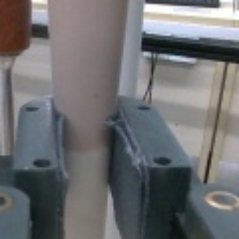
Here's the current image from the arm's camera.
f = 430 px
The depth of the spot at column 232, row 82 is five feet.
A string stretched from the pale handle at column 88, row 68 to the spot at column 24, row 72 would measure five feet.
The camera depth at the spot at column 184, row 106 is five feet.
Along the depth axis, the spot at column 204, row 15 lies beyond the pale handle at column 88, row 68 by four feet.
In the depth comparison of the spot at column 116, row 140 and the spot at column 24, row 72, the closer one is the spot at column 116, row 140.
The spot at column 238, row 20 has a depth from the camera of four feet.
